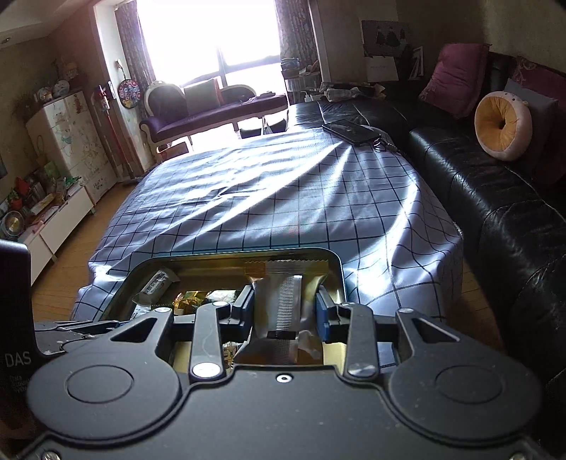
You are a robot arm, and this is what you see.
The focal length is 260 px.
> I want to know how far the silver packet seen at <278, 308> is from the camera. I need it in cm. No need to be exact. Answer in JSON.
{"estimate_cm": 12}
